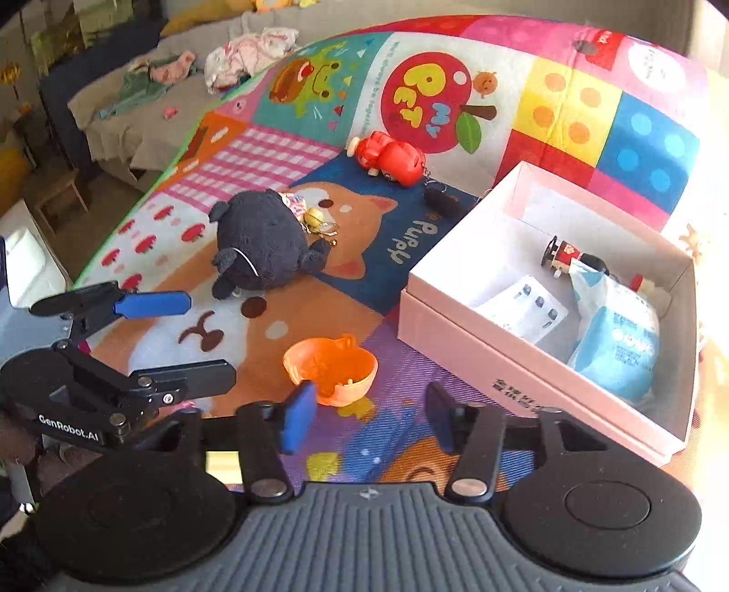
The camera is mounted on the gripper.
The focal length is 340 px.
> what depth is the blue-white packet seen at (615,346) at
I'd say 7.1 inches.
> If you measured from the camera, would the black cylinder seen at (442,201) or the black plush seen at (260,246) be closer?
The black plush is nearer.
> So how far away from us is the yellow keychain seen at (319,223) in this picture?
Roughly 12.4 inches from the viewpoint.
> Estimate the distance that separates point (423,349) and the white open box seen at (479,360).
Around 1.9 inches, point to point.
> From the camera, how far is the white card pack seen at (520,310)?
The depth is 9.8 inches.
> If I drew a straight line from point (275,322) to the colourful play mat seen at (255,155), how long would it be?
Looks like 12.3 inches.
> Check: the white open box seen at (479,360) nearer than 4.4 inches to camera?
no
